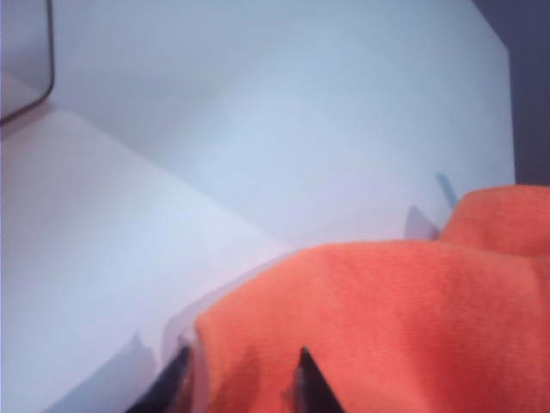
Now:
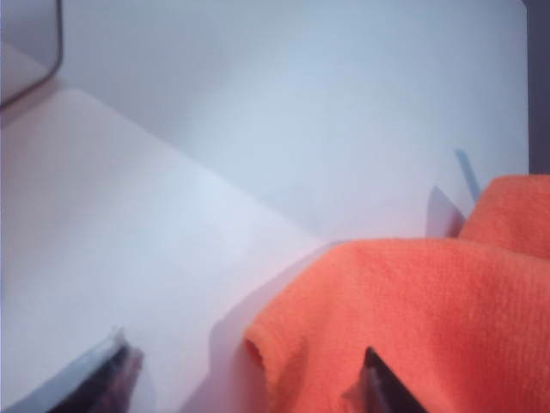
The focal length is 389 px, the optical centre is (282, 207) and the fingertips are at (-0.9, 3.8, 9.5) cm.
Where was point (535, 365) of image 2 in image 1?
[500, 353]
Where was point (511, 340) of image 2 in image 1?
[476, 331]
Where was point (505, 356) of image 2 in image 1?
[471, 348]
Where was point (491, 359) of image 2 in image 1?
[458, 353]
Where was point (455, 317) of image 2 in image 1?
[423, 314]
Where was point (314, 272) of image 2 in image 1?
[276, 273]
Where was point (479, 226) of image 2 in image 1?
[452, 236]
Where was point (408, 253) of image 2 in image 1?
[376, 254]
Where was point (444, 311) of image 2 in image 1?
[412, 310]
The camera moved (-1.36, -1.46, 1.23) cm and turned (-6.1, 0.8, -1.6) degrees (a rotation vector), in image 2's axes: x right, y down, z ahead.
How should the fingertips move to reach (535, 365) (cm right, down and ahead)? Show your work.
Match in image 1: (500, 353)
Lens distortion: small
Corrected for the turn = (500, 353) rotated by (6.1, -0.8, 1.6) degrees = (482, 312)
Disparity in x = 482 − 535 = -53 px
Pixels from centre = 482 − 282 = 200 px
Depth = (focal length × move right − pixels from centre × move ahead) / disparity = (389 × (-1.36) − 200 × 1.23) / (-53) = (-529.04 − 246) / (-53) = -775.04 / (-53) = 14.6 cm
Right of the camera = (x − centre x) × depth / focal length = (535 − 282) × 14.6 / 389 = 9.5 cm
Down from the camera = (y − centre y) × depth / focal length = (365 − 207) × 14.6 / 389 = 5.9 cm
Offset = (right, down, depth) − fingertips = (9.5, 5.9, 14.6) − (-0.9, 3.8, 9.5) = (10.4, 2.1, 5.1) cm
Between the fingers? no
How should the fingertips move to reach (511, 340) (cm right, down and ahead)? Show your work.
Match in image 1: (476, 331)
Lens distortion: small
Corrected for the turn = (476, 331) rotated by (6.1, -0.8, 1.6) degrees = (461, 291)
Disparity in x = 461 − 511 = -50 px
Pixels from centre = 461 − 282 = 179 px
Depth = (focal length × move right − pixels from centre × move ahead) / disparity = (389 × (-1.36) − 179 × 1.23) / (-50) = (-529.04 − 220.17) / (-50) = -749.21 / (-50) = 15.0 cm
Right of the camera = (x − centre x) × depth / focal length = (511 − 282) × 15.0 / 389 = 8.8 cm
Down from the camera = (y − centre y) × depth / focal length = (340 − 207) × 15.0 / 389 = 5.1 cm
Offset = (right, down, depth) − fingertips = (8.8, 5.1, 15.0) − (-0.9, 3.8, 9.5) = (9.7, 1.3, 5.5) cm
Between the fingers? no
